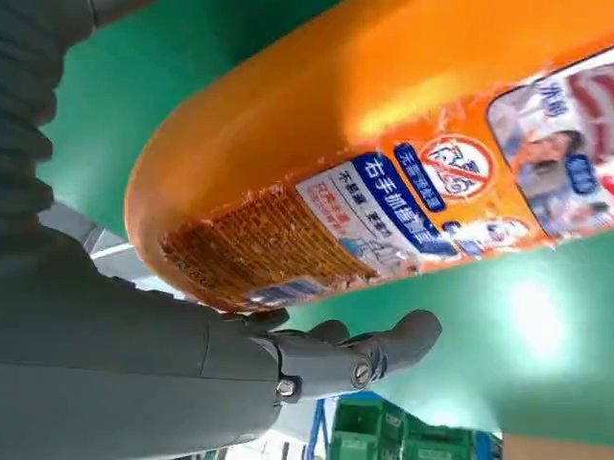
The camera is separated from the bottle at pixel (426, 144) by 0.088 meters.
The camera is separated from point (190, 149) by 0.120 meters.
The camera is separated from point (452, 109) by 0.081 meters.
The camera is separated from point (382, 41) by 0.085 meters.
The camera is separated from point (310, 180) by 0.103 meters.
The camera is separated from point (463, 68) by 0.078 meters.
